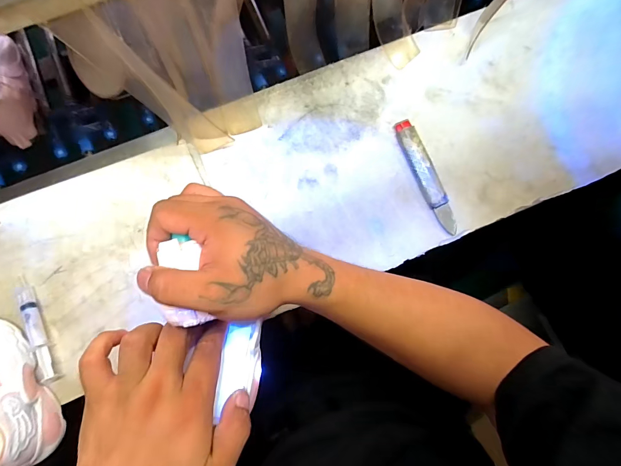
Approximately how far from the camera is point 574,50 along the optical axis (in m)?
0.48

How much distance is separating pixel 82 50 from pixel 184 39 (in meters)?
0.22

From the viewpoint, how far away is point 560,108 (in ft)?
1.53

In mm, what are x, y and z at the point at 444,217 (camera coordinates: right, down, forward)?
(178, -20, 448)

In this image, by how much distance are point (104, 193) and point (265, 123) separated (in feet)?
0.77

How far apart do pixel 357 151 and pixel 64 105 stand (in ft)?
1.49

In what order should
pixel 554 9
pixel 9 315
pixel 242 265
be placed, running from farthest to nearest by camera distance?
1. pixel 554 9
2. pixel 9 315
3. pixel 242 265

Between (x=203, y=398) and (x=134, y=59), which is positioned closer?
(x=203, y=398)

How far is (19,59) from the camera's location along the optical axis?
50.6cm

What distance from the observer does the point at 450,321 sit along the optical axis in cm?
27.9

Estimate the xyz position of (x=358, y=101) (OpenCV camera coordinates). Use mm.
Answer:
(68, -185, 475)

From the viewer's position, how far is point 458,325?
0.28 m

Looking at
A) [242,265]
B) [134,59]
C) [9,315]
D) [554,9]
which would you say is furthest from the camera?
[554,9]

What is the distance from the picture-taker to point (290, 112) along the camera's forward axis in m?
0.47

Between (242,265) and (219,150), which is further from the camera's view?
(219,150)

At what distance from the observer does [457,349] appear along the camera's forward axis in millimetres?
279

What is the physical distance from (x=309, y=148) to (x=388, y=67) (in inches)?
6.54

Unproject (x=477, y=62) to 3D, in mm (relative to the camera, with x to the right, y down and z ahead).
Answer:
(237, -243, 479)

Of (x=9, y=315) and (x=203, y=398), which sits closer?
(x=203, y=398)

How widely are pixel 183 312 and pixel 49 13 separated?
10.67 inches

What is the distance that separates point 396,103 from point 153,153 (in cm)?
34.4

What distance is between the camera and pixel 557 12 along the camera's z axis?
486 millimetres

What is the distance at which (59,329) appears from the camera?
42.1 centimetres
